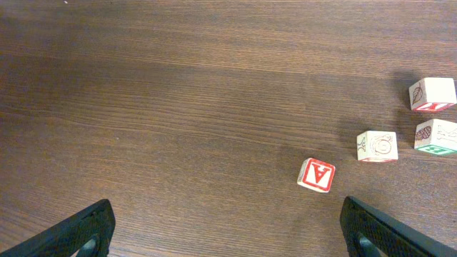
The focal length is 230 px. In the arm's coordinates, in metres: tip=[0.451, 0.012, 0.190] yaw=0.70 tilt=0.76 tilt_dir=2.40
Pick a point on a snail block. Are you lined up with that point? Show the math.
Snail block: pixel (376, 142)
Going straight down, the gripper lands at: (246, 203)
Offset right in the image ≈ 0.148 m
Offset up in the image ≈ 0.067 m
Image right, in the arm's axes = (cos(yaw), sin(yaw)) = (cos(0.70), sin(0.70)) = (0.765, 0.644)
Image up, in the arm's axes = (-sin(yaw), cos(yaw)) = (-0.644, 0.765)
Move = offset right · image right + offset up · image up = 0.148 · (0.765, 0.644) + 0.067 · (-0.644, 0.765) = (0.070, 0.147) m
Target = tip + move = (0.451, 0.012) + (0.070, 0.147) = (0.521, 0.159) m
Distance to move = √(0.070² + 0.147²) = 0.163 m
Lined up (within 0.02 m)? 0.163 ≥ 0.02, so no
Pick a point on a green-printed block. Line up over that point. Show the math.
Green-printed block: pixel (433, 149)
Going straight down, the gripper lands at: (246, 203)
Offset right in the image ≈ 0.216 m
Offset up in the image ≈ 0.061 m
Image right, in the arm's axes = (cos(yaw), sin(yaw)) = (cos(0.70), sin(0.70)) = (0.765, 0.644)
Image up, in the arm's axes = (-sin(yaw), cos(yaw)) = (-0.644, 0.765)
Move = offset right · image right + offset up · image up = 0.216 · (0.765, 0.644) + 0.061 · (-0.644, 0.765) = (0.126, 0.186) m
Target = tip + move = (0.451, 0.012) + (0.126, 0.186) = (0.577, 0.198) m
Distance to move = √(0.126² + 0.186²) = 0.225 m
Lined up before the move (within 0.02 m)? 0.225 ≥ 0.02, so no
